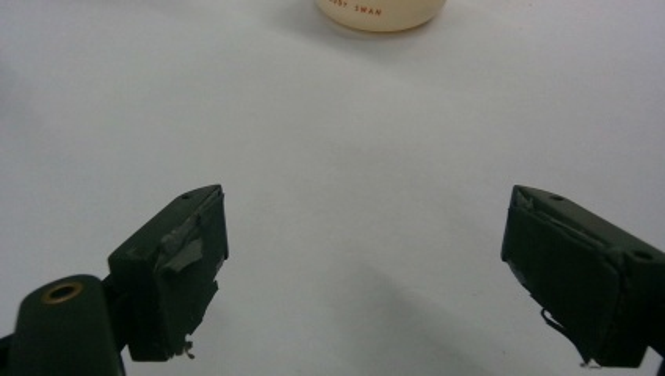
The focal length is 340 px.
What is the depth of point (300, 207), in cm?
16.4
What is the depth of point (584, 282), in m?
0.068
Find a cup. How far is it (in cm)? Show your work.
Position in the image: (377, 19)
Edge pixels: (330, 15), (433, 15)
Size in the image = 433 - 330 = 103 px
Physical size ≈ 7.1 cm
Distance from the camera = focal length × physical size / size in the image = 340 × 7.1 / 103 = 23.4 cm
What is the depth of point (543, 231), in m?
0.079
